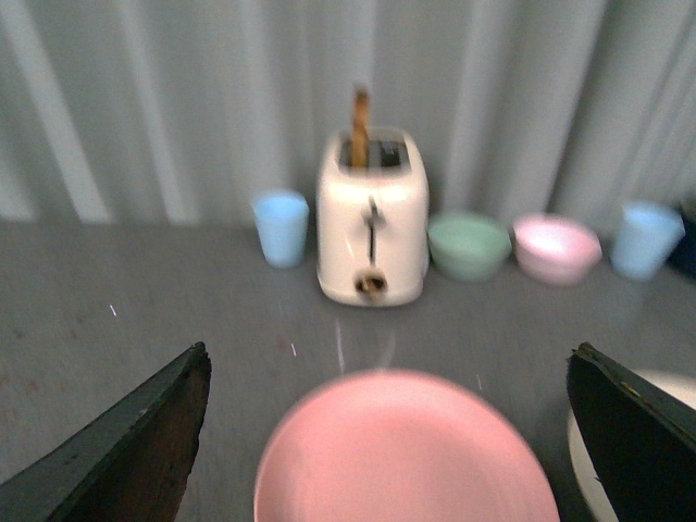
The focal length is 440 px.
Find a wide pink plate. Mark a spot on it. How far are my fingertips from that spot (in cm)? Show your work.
Where the fingertips would meet: pixel (385, 358), depth ≈ 10.2 cm
Wide pink plate: pixel (393, 445), depth ≈ 39.5 cm
Ahead = object depth - fingertip depth = 39.5 - 10.2 = 29.3 cm
Right of the fingertips ≈ 3.3 cm
Down from the fingertips ≈ 14.1 cm
Distance = √(ahead² + right² + down²) = √(29.3² + 3.3² + 14.1²) = 32.7 cm
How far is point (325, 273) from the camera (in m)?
0.547
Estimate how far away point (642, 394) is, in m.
0.078
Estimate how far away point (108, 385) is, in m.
0.442
